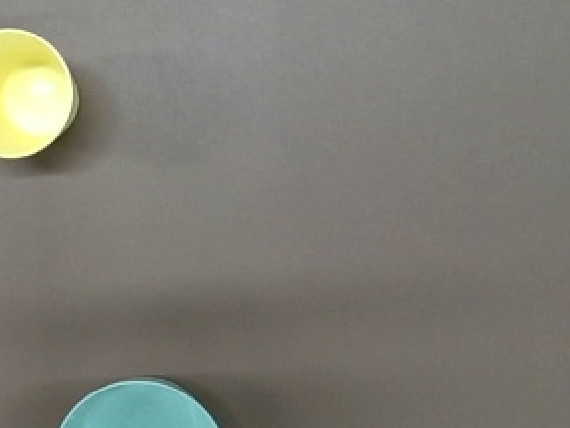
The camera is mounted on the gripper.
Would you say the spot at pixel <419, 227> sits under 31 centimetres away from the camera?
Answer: No.
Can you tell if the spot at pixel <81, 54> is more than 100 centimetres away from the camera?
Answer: No.
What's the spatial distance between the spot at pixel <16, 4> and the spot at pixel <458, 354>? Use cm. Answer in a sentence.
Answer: Between the spot at pixel <16, 4> and the spot at pixel <458, 354>, the distance is 39.9 centimetres.
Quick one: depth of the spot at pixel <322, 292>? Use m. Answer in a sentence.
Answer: The distance between the lens and the spot at pixel <322, 292> is 0.556 metres.
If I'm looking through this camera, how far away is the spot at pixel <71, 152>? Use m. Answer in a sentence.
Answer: The distance from the camera to the spot at pixel <71, 152> is 0.527 metres.
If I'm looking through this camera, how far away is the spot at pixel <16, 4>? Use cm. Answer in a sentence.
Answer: The spot at pixel <16, 4> is at a depth of 51.1 centimetres.
